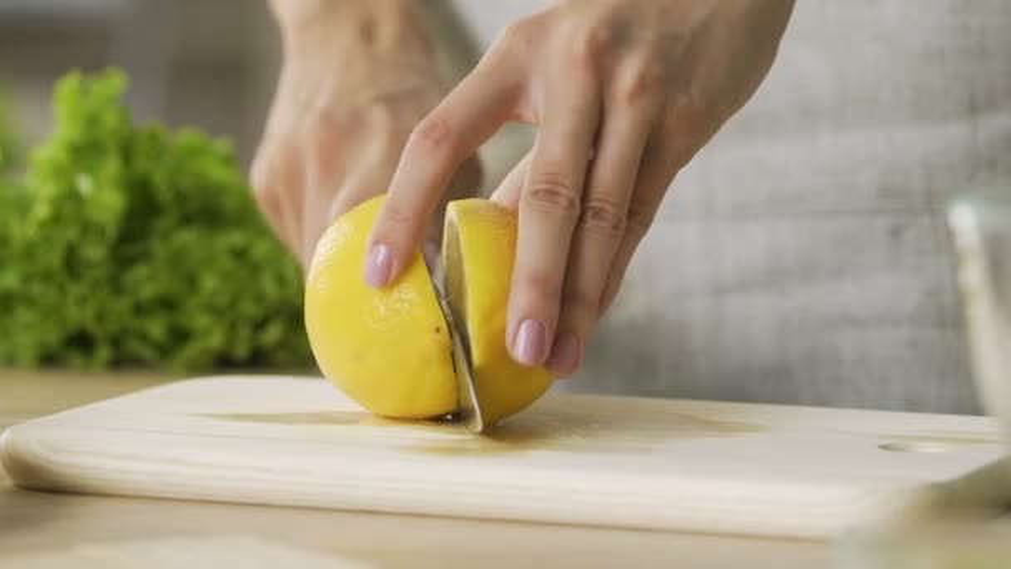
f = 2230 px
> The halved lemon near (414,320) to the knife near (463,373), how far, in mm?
23
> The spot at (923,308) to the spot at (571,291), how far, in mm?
254
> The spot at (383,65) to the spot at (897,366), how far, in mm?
249
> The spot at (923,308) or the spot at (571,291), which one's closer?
spot at (571,291)
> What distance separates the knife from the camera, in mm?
714
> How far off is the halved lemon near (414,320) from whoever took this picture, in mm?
709
